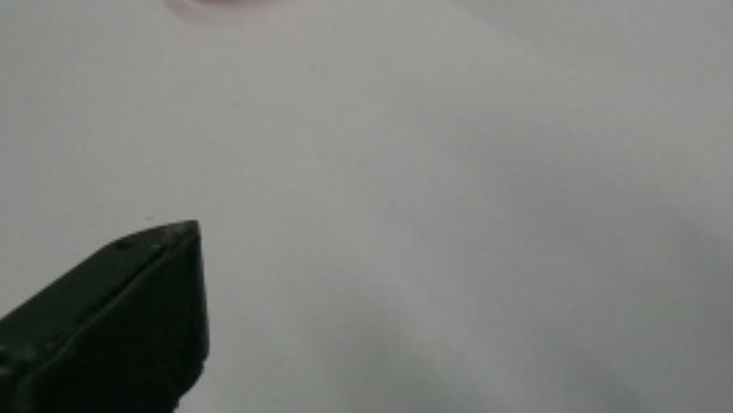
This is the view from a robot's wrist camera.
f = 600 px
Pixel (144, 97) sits 22.4 cm from the camera.
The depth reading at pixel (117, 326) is 7.2 cm.
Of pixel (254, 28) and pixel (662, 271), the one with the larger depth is pixel (254, 28).
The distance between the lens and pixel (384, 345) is 14.6 cm.
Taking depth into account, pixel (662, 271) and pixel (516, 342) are 3.9 cm apart.
